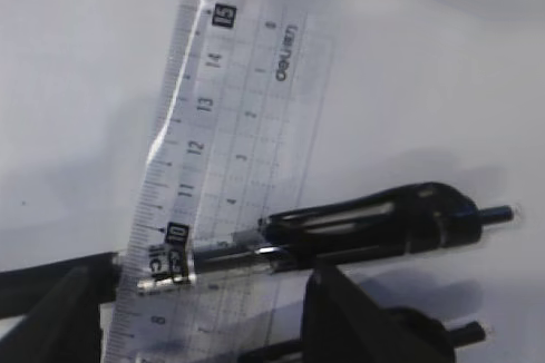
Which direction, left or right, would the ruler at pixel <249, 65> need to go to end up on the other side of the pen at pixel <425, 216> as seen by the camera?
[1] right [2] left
[1]
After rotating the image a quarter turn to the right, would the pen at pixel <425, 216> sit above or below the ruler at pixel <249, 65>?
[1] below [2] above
[1]
